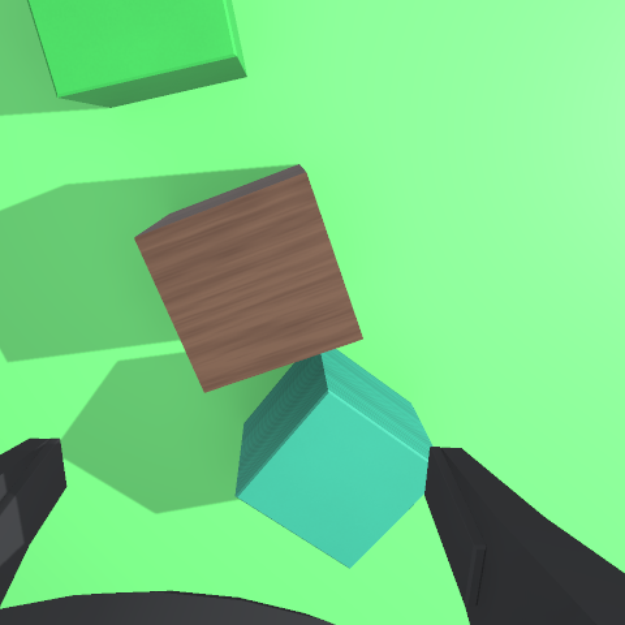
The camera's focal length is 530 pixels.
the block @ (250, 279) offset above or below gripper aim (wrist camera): Up 2.8cm
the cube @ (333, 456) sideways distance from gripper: Right 2.7cm
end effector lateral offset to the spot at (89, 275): Left 7.6cm
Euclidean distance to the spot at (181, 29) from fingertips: 12.0cm
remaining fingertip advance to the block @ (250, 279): 6.0cm
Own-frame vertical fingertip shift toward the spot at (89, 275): Up
